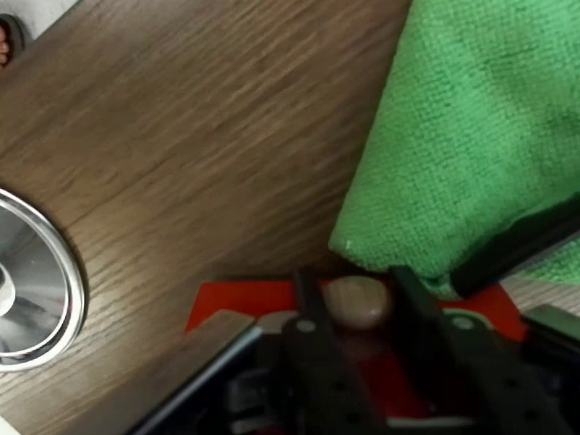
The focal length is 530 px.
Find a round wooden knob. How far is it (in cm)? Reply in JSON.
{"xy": [358, 298], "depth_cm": 15.5}
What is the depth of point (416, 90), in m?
0.167
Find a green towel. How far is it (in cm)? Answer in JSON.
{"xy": [557, 98], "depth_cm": 16.6}
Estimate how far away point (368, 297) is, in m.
0.156
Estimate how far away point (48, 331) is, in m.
0.248
